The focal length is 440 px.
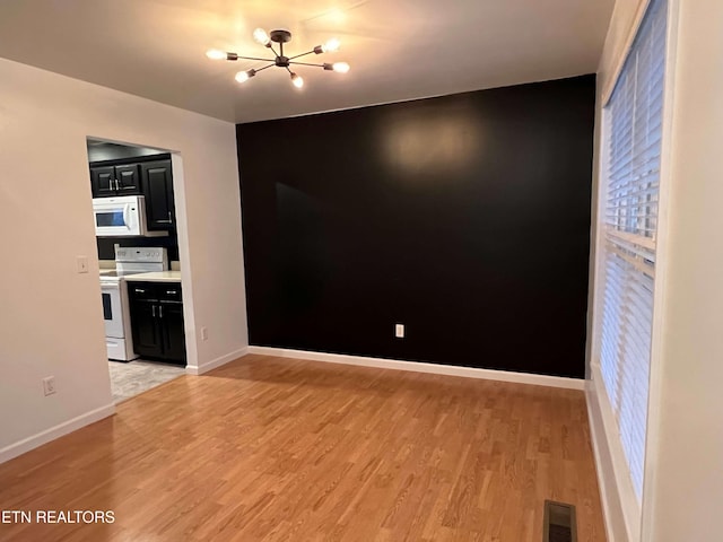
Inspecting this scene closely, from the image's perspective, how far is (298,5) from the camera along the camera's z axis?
2.04 m

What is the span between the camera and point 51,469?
8.30ft

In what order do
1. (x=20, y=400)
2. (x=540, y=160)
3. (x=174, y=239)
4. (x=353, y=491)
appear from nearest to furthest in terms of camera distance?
(x=353, y=491) < (x=20, y=400) < (x=540, y=160) < (x=174, y=239)

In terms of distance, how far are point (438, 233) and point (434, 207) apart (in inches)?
8.9

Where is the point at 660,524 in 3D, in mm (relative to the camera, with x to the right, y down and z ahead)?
(709, 602, 1050)

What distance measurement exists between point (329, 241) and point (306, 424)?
180cm

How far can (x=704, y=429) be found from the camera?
82cm

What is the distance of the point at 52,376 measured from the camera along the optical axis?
288 centimetres

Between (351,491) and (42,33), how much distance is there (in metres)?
2.83

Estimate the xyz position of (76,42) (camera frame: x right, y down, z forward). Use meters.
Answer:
(-1.54, -1.24, 2.39)

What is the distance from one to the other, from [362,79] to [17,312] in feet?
8.82

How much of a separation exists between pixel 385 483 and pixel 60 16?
2797 mm

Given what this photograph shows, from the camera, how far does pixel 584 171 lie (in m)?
3.29

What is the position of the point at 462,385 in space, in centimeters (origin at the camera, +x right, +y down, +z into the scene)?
(83, 94, 364)

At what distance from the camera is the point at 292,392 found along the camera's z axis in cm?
360

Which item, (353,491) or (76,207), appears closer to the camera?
(353,491)

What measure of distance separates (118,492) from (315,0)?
2610mm

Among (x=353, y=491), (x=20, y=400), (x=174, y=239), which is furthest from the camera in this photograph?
(x=174, y=239)

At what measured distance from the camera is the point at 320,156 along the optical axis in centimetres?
418

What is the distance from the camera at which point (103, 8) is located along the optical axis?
2.03m

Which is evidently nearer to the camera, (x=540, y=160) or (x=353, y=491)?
(x=353, y=491)

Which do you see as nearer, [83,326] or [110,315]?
[83,326]

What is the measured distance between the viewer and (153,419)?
3.15m
